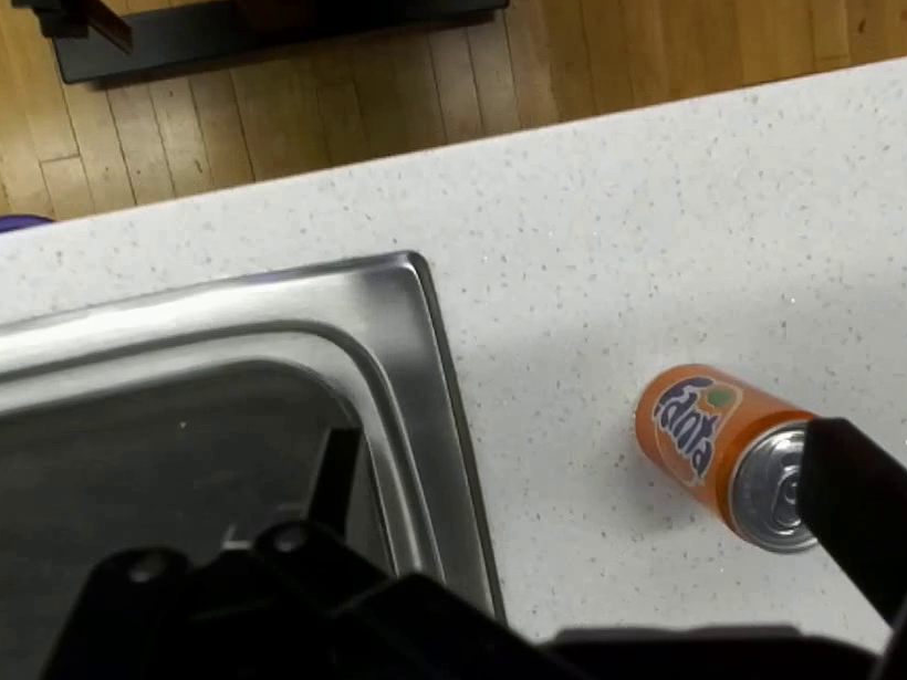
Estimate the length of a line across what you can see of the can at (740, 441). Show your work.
True size ≈ 5.3 cm
Edges: (710, 507), (764, 391)
Apparent size = √((764 − 710)² + (507 − 391)²) = 128 px
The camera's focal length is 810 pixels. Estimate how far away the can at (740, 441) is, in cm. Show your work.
Depth = focal length × true size / apparent size = 810 × 5.3 / 128 = 33.5 cm
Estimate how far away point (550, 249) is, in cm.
38.6
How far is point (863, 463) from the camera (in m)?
0.138
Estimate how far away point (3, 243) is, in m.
0.361
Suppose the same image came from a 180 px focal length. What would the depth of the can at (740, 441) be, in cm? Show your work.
Depth = focal length × true size / apparent size = 180 × 5.3 / 128 = 7.5 cm
